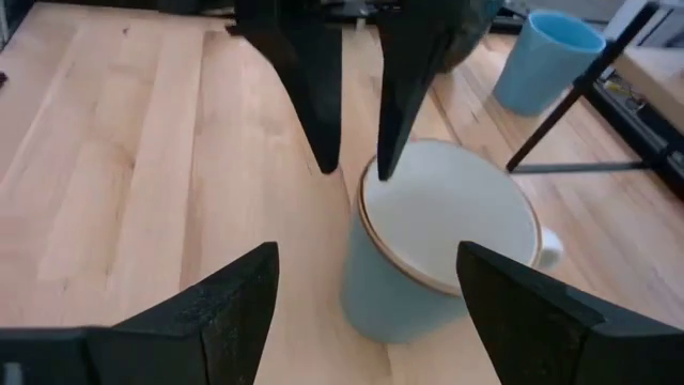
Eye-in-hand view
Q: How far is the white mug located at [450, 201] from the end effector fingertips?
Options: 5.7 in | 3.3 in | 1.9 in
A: 3.3 in
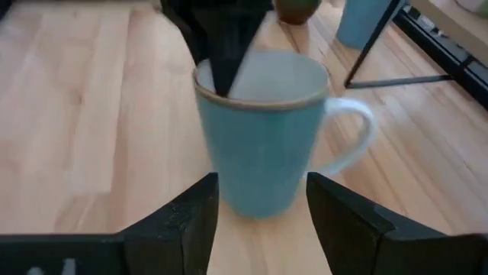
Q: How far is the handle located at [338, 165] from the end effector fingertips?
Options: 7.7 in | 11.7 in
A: 7.7 in
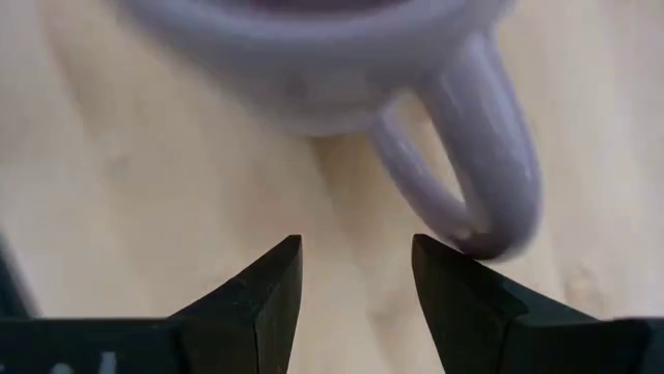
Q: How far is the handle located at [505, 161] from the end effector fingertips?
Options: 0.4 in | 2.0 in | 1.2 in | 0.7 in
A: 2.0 in
